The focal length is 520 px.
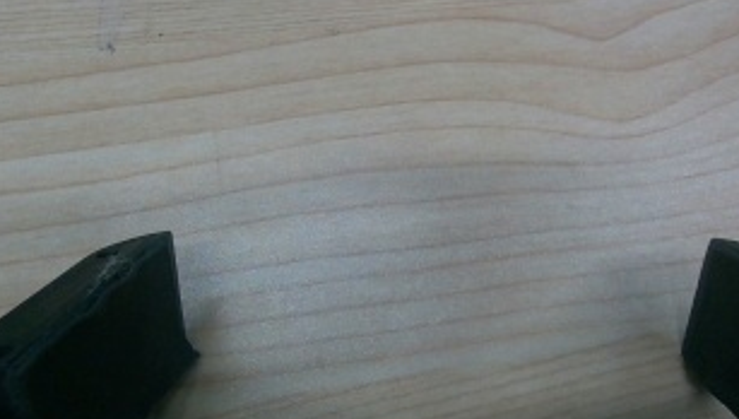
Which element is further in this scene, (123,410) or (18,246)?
(18,246)

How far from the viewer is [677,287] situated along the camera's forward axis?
9.9 cm

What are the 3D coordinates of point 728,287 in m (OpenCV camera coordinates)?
(0.051, 0.011, 0.072)

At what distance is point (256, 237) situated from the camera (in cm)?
10.7

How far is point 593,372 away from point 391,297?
40 millimetres

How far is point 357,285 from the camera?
0.101m

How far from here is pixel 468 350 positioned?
0.095 metres

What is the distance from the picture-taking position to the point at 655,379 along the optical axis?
9.1 cm

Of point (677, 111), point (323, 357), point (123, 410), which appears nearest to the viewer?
point (123, 410)

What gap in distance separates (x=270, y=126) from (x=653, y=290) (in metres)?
0.087

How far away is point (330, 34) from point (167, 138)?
0.047 m

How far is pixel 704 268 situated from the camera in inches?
3.03

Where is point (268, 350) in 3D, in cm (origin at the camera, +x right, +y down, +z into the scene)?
(-1.9, 2.6, 9.6)

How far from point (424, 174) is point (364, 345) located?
0.128 ft

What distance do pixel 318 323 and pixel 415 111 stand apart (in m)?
0.053

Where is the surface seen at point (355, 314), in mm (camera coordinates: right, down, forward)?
(-3, 20, 99)

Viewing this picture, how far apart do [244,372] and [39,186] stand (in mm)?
62

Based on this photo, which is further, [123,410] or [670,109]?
[670,109]

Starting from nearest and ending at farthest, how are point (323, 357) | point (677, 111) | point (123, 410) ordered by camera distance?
point (123, 410), point (323, 357), point (677, 111)

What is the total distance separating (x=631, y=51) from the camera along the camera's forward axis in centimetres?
12.8

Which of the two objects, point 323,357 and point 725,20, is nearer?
point 323,357

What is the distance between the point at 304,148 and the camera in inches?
4.59

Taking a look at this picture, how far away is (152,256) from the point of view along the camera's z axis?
0.077 m
